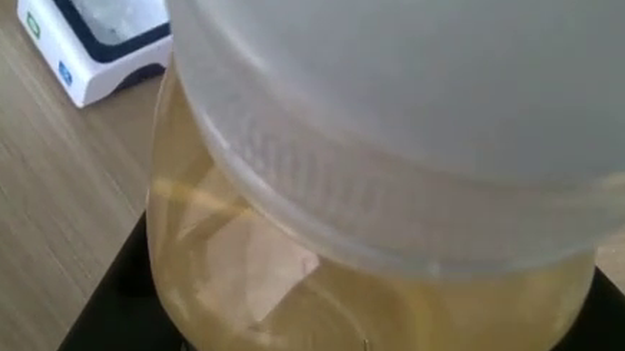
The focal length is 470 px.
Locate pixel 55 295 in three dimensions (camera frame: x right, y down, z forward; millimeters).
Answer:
(-188, 88, 330)

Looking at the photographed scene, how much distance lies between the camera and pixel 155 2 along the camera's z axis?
366 millimetres

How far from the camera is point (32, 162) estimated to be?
348 mm

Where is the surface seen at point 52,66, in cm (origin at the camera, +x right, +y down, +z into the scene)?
(-21.0, -8.8, 36.5)

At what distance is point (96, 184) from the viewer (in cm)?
36.6

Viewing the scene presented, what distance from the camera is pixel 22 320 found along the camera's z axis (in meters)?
0.315

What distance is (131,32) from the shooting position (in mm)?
352

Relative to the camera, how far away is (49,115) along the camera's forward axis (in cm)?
36.4

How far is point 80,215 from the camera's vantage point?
35.3 centimetres

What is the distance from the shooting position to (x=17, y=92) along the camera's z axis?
35.7 centimetres

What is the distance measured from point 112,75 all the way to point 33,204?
0.115 meters

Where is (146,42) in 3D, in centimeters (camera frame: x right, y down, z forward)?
(-12.8, -10.3, 35.4)

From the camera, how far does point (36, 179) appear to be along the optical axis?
0.345m
